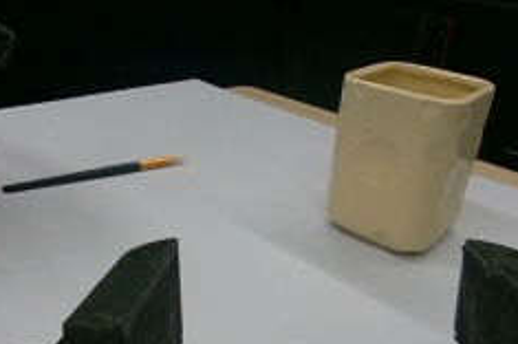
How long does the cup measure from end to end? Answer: 13.2 centimetres
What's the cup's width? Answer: 9.3 centimetres
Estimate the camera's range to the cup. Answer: 27.6 centimetres
